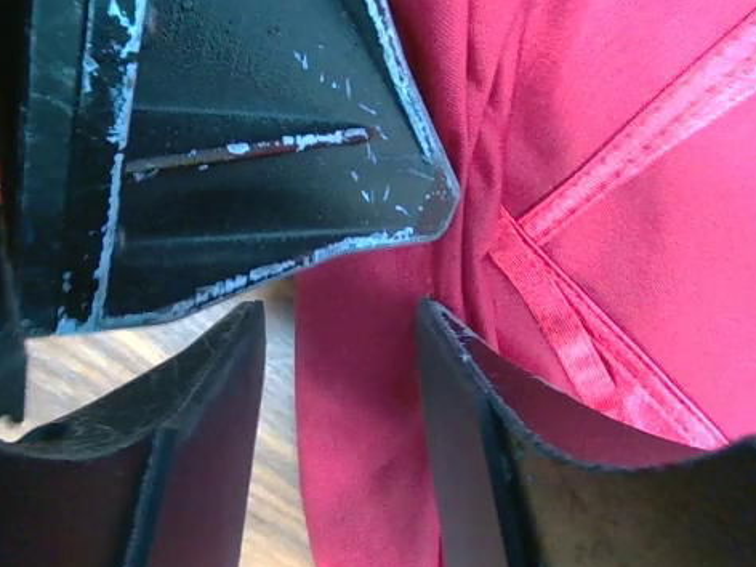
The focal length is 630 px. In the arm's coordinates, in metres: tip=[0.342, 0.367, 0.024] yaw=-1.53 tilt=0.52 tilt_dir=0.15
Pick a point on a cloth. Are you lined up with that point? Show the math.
Cloth: at (617, 13)
Where the gripper would land: (338, 312)
Error right in the picture ≈ 0.056 m
Error up in the picture ≈ 0.068 m
Picture right, in the arm's axes = (cos(yaw), sin(yaw)) = (cos(-1.53), sin(-1.53)) = (0.041, -0.999)
Picture up, in the arm's axes = (-sin(yaw), cos(yaw)) = (0.999, 0.041)
Move = error right × picture right + error up × picture up = 0.056 × (0.041, -0.999) + 0.068 × (0.999, 0.041) = (0.070, -0.053) m
Goal = tip + move = (0.342, 0.367) + (0.070, -0.053) = (0.412, 0.314) m
Length of the move = √(0.070² + (-0.053)²) = 0.088 m
Lined up (within 0.02 m)? 0.088 ≥ 0.02, so no
